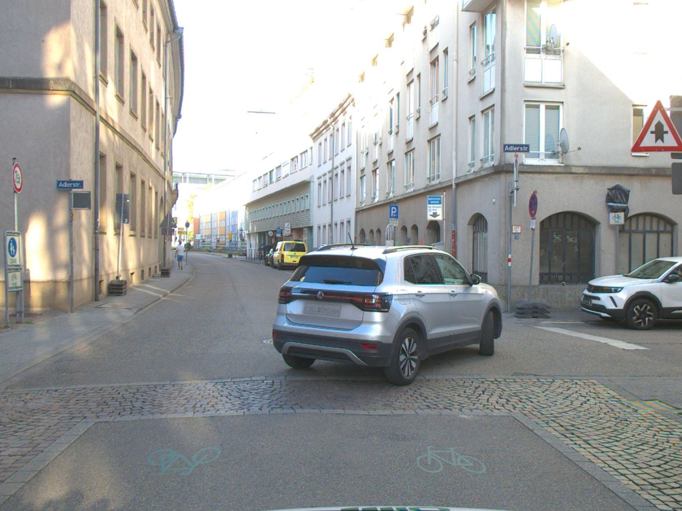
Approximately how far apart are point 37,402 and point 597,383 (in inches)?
256

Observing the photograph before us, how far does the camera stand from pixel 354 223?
131 feet

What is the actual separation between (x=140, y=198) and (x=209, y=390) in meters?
21.2

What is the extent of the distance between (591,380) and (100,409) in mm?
5764

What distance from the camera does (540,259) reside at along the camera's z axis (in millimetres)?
17931

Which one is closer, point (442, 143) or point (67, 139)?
point (67, 139)

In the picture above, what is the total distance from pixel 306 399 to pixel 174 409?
1515mm

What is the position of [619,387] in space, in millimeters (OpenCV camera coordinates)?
(3384, 1525, 8278)

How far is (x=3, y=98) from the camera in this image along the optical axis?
644 inches

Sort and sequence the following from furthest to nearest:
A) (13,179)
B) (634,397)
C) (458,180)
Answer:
1. (458,180)
2. (13,179)
3. (634,397)

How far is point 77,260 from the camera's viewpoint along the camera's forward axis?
17.2 meters

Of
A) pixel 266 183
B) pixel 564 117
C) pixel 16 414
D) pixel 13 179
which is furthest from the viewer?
pixel 266 183

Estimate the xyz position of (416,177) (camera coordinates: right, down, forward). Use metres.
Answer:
(2.91, -2.88, 26.51)

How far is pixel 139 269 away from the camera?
1072 inches

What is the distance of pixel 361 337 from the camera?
300 inches

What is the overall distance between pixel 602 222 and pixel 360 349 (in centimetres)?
1257

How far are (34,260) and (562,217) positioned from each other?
618 inches

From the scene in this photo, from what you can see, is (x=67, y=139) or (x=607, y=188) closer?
(x=67, y=139)

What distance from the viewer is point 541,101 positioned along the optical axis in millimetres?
17906

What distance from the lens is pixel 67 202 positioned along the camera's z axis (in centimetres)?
1657

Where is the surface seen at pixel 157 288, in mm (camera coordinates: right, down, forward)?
(-6801, 1153, 25769)

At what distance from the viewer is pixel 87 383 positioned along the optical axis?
27.4ft
